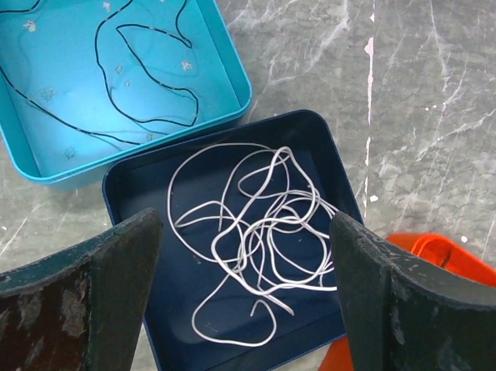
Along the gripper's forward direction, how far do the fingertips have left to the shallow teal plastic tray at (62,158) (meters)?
0.119 meters
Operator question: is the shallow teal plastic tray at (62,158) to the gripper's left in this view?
yes
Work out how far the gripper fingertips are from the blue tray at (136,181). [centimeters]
19.3 centimeters
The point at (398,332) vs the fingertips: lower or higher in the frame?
lower
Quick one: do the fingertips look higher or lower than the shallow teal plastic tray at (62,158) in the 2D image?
lower
